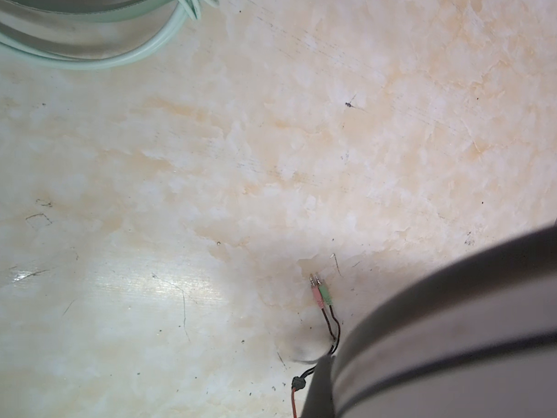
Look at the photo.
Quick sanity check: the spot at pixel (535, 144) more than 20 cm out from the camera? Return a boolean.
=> True
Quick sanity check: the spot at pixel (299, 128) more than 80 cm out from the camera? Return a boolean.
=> False
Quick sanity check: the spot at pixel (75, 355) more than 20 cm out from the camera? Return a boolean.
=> True
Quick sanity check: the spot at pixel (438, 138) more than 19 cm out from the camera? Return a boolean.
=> True
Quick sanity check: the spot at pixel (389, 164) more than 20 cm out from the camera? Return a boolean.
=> True
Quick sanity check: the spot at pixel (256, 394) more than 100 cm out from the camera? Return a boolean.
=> False
